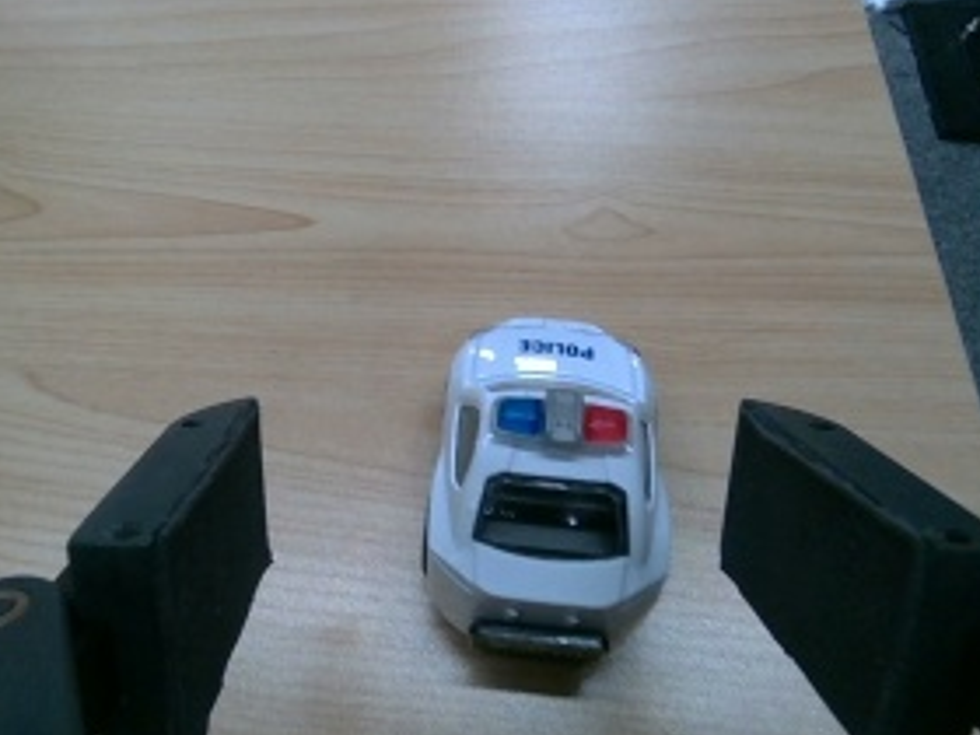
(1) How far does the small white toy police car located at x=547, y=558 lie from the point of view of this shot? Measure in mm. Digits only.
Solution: 119
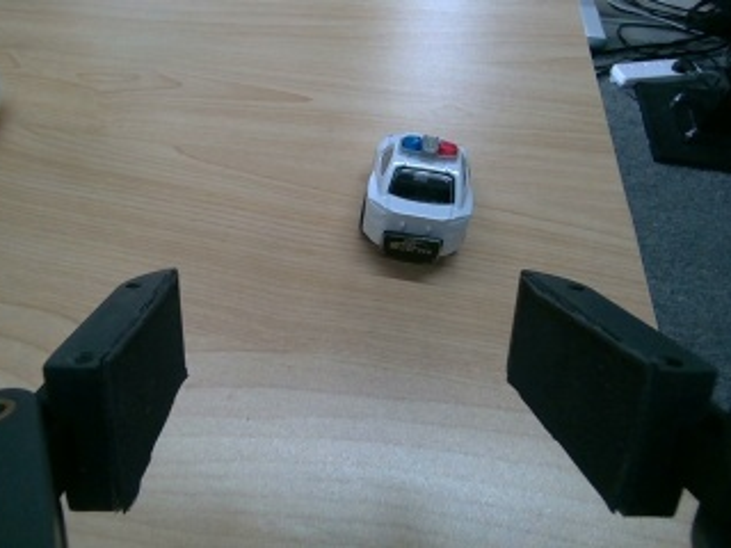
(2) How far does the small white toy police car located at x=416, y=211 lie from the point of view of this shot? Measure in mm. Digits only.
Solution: 179
